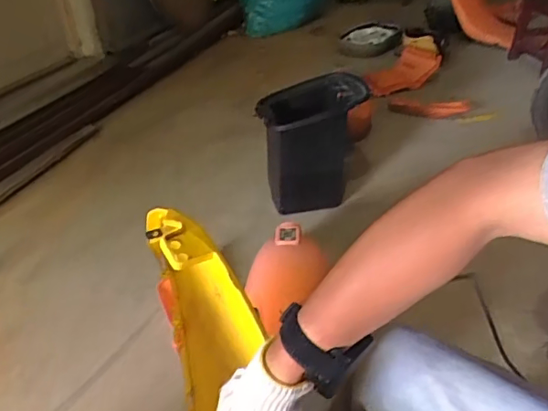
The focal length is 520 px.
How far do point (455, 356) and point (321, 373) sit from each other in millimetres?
190

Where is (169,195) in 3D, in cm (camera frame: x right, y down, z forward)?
(-36.3, -3.3, 181.1)

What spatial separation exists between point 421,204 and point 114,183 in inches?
63.54

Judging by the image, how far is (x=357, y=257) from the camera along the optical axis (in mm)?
405

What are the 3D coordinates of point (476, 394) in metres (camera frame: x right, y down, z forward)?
(0.196, 0.183, 0.506)

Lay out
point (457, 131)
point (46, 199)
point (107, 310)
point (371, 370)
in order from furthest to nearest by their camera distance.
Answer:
point (457, 131) → point (46, 199) → point (107, 310) → point (371, 370)

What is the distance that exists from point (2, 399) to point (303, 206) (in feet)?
3.08

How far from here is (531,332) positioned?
3.618ft

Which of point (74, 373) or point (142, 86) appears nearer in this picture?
point (74, 373)

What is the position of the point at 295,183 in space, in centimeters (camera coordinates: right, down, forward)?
(6.4, -6.7, 155.4)

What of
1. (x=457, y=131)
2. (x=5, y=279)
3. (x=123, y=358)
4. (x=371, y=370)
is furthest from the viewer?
(x=457, y=131)

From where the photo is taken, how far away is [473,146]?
2.02 metres

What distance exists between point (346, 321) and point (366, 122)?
1583 millimetres

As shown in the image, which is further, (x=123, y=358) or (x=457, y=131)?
(x=457, y=131)

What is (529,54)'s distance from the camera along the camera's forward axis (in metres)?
2.59

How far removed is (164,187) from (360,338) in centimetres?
150.3

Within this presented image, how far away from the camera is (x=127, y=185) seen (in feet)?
6.06

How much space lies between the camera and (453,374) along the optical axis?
520mm

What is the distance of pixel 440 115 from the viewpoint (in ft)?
6.96

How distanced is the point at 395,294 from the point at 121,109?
206.3 cm

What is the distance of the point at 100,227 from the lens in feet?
5.23

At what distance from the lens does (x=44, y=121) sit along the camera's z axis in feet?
6.97
